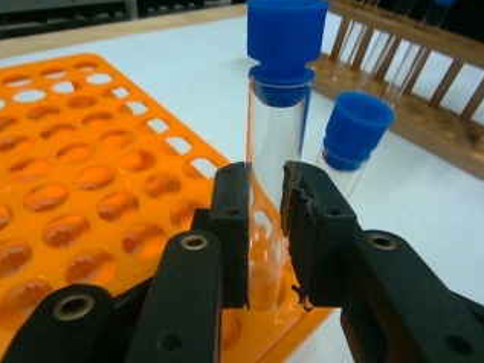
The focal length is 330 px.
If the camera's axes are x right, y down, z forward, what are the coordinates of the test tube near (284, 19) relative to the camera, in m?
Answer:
(0.008, -0.027, 0.056)
